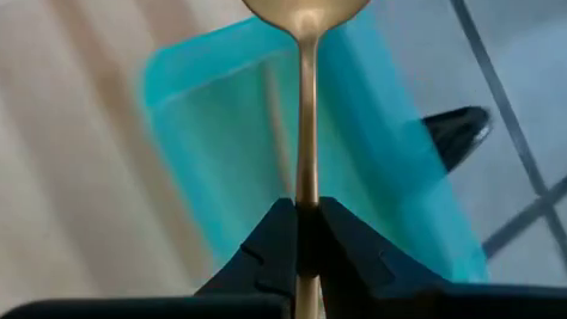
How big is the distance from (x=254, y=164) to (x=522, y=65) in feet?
4.995

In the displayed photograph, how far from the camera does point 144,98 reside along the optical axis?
21.8 cm

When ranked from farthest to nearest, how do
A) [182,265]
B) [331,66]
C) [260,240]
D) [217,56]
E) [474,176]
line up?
[474,176], [331,66], [217,56], [182,265], [260,240]

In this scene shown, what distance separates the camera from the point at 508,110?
4.523 ft

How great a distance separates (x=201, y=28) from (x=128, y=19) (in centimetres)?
4.3

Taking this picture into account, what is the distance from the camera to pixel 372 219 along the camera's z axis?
26.7 cm

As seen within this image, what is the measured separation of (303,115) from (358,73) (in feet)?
0.506

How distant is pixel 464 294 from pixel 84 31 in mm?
229

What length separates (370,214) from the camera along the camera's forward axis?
0.266 metres

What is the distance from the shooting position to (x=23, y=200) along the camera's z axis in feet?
0.618

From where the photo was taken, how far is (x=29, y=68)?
7.68 inches

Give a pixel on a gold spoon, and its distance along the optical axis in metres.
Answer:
(308, 6), 0.105 metres

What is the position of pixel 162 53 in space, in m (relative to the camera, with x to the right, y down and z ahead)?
(-0.072, -0.063, 0.225)

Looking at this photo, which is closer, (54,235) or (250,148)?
(54,235)

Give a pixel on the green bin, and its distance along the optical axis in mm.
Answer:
[238, 137], 238 mm

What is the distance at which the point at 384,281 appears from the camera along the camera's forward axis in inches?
2.48

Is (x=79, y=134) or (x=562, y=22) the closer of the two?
(x=79, y=134)

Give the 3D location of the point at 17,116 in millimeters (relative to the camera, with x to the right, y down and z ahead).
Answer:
(-136, -22, 191)

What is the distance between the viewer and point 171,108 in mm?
224
